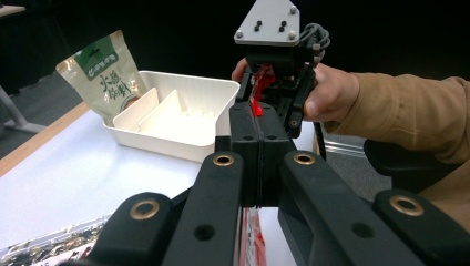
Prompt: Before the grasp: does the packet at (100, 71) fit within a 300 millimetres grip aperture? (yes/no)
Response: yes

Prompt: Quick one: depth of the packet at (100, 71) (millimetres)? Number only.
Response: 407

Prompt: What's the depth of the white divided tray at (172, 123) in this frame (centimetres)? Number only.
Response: 48.8

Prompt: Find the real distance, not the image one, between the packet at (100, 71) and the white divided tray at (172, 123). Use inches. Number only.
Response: 6.1

